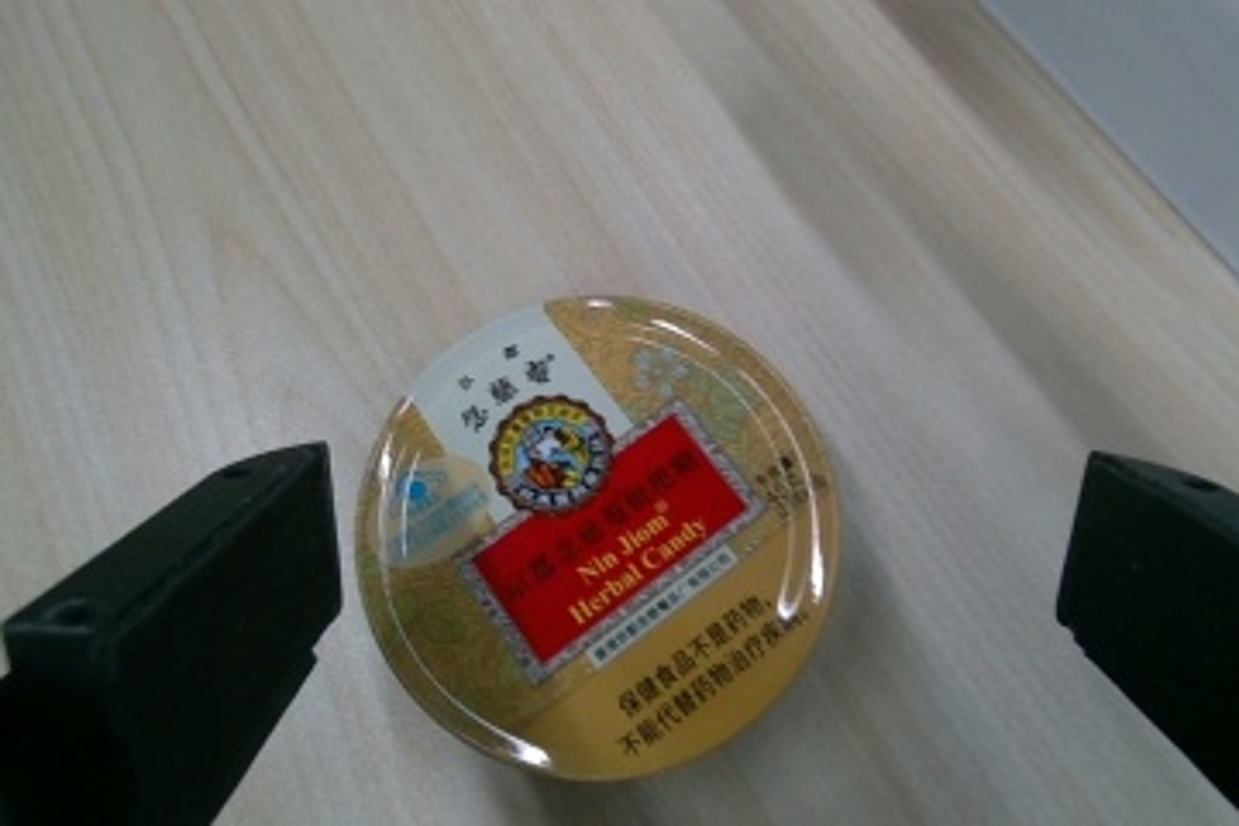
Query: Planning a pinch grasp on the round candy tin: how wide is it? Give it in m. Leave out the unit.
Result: 0.067
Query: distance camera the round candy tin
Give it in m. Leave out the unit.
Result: 0.108
